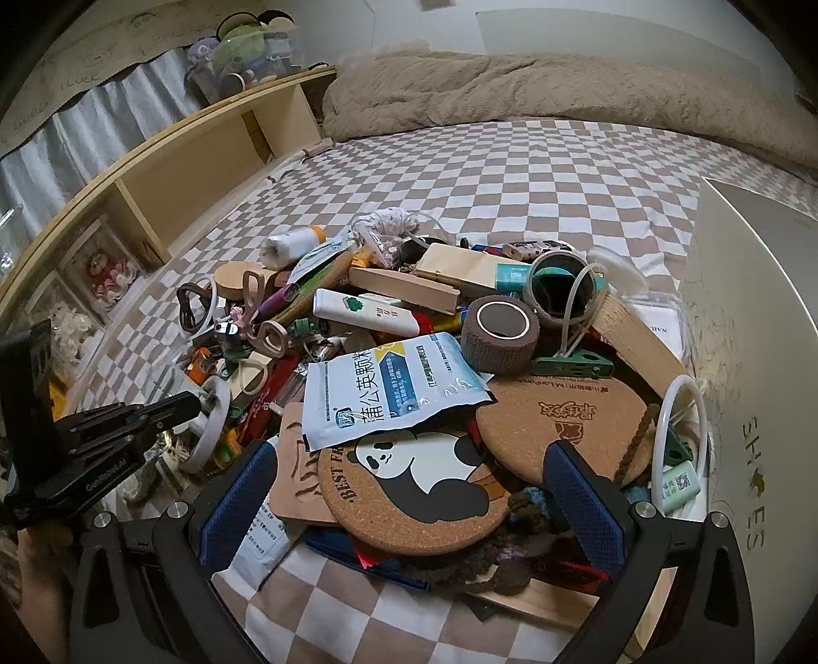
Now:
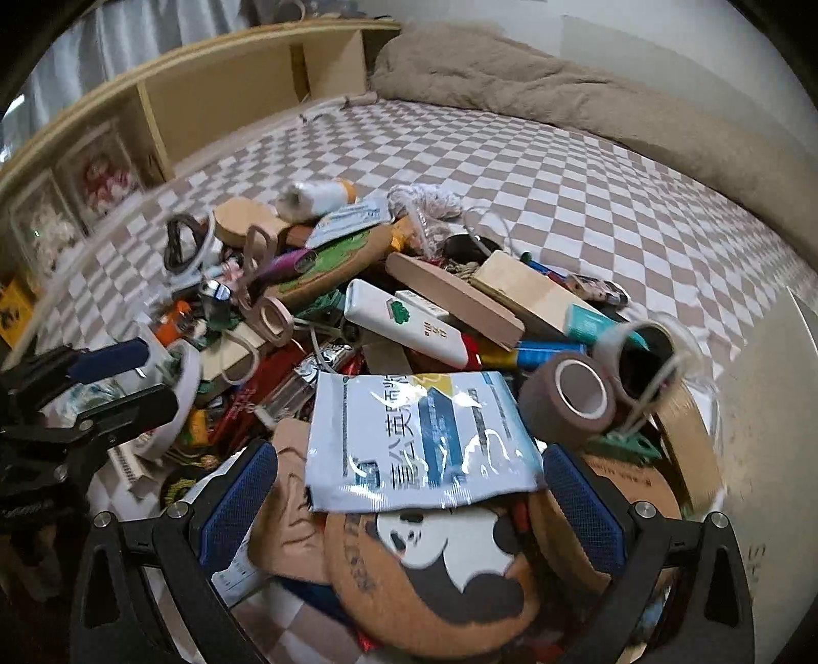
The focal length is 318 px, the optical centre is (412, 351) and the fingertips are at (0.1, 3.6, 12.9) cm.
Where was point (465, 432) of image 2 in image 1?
[416, 376]
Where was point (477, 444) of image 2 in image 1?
[425, 382]
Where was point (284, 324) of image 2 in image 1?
[281, 337]
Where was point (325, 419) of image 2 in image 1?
[314, 392]
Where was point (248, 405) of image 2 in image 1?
[264, 405]
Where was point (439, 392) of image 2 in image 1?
[394, 353]
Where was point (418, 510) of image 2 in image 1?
[384, 435]
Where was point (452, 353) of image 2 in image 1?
[404, 326]
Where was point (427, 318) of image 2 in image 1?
[379, 305]
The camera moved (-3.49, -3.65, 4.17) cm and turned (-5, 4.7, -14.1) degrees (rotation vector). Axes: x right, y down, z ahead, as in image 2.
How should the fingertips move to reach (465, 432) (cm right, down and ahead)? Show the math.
In image 1: (416, 376)
Lens distortion: small
Without the rotation = (416, 376) rotated by (5, -4.7, 14.1) degrees = (387, 346)
Shift in y = 346 - 432 = -86 px
Pixels from centre = 346 - 351 = -5 px
Depth = (focal length × move down - pixels from centre × move ahead) / shift = (318 × (-3.65) - (-5) × 4.17) / (-86) = (-1160.7 - (-20.85)) / (-86) = -1139.85 / (-86) = 13.3 cm
Right of the camera = (x - centre x) × depth / focal length = (465 - 412) × 13.3 / 318 = 2.2 cm
Down from the camera = (y - centre y) × depth / focal length = (432 - 351) × 13.3 / 318 = 3.4 cm
Offset = (right, down, depth) - fingertips = (2.2, 3.4, 13.3) - (0.1, 3.6, 12.9) = (2.1, -0.2, 0.4) cm
If I closed now, would that point be between the fingertips? maybe
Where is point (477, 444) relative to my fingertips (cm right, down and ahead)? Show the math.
In image 1: (425, 382)
Lens distortion: small
Without the rotation = (425, 382) rotated by (5, -4.7, 14.1) degrees = (395, 353)
Shift in y = 353 - 444 = -91 px
Pixels from centre = 353 - 351 = 2 px
Depth = (focal length × move down - pixels from centre × move ahead) / shift = (318 × (-3.65) - 2 × 4.17) / (-91) = (-1160.7 - 8.34) / (-91) = -1169.04 / (-91) = 12.8 cm
Right of the camera ≈ 2.8 cm
Down from the camera ≈ 4.0 cm
Offset = (right, down, depth) - fingertips = (2.8, 4.0, 12.8) - (0.1, 3.6, 12.9) = (2.7, 0.4, -0.1) cm
If I closed now, would that point be between the fingertips? maybe
